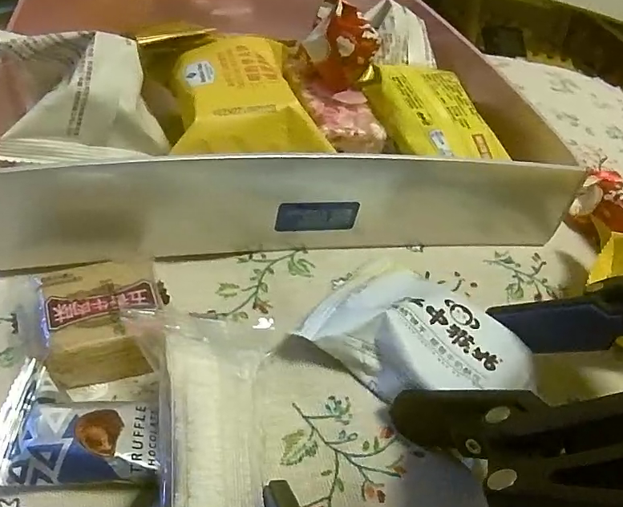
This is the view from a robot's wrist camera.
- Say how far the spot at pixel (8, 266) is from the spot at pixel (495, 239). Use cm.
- 20.5 cm
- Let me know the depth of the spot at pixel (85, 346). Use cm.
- 16.9 cm
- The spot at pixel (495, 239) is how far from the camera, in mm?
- 264 mm
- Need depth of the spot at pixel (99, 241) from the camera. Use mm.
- 208 mm
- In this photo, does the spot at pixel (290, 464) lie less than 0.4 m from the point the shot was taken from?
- yes
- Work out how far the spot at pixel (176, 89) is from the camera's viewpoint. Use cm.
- 24.8 cm
